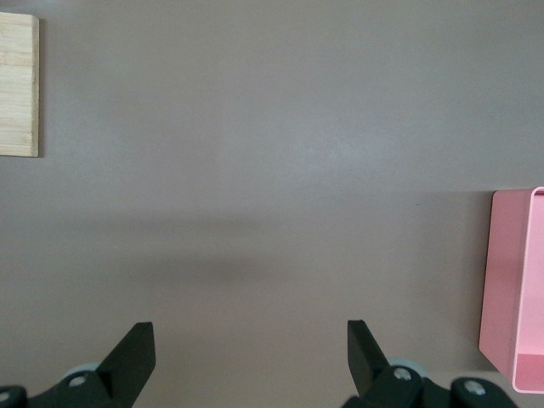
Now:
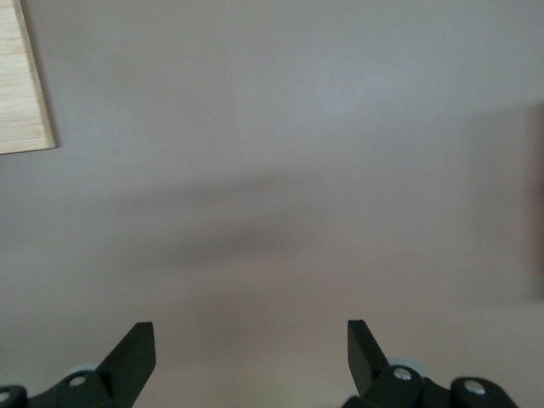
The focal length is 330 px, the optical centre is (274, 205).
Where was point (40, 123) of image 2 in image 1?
[29, 132]
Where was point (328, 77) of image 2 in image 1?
[307, 139]
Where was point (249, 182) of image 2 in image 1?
[221, 220]
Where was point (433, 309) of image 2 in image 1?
hidden
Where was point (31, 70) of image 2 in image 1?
[33, 83]
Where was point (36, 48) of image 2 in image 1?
[43, 64]
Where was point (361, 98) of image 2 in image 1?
[334, 161]
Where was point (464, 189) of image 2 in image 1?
[414, 257]
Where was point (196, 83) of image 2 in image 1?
[188, 123]
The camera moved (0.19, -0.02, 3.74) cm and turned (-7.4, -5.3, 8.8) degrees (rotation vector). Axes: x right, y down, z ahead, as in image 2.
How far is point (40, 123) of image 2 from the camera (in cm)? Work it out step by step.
Same point in image 1: (29, 132)
Lens distortion: small
With the camera's turn undone = (29, 132) rotated by (7.4, 5.3, -8.8) degrees = (56, 128)
Parallax in x = 56 - 40 = 16 px
Pixels from centre = 56 - 274 = -218 px
Depth = (focal length * move right - pixels from centre * move ahead) / parallax = (330 * 0.19 - (-218) * 3.74) / 16 = (62.7 - (-815.32)) / 16 = 878.02 / 16 = 54.9 cm
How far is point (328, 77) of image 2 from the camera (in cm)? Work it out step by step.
Same point in image 1: (307, 139)
Lens distortion: small
With the camera's turn undone = (307, 139) rotated by (7.4, 5.3, -8.8) degrees = (325, 85)
Parallax in y = 85 - 77 = 8 px, too small to triangulate
Depth by eye: about 50.8 cm
